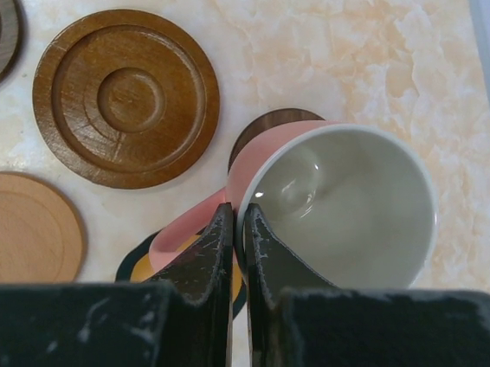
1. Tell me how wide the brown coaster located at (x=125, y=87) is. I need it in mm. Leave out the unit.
109
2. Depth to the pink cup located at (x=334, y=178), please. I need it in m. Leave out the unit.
0.186
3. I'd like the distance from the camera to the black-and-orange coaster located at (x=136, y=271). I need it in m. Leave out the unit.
0.243
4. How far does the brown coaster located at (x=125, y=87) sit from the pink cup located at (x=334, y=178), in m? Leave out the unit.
0.138
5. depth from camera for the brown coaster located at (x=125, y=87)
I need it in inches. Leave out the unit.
9.1
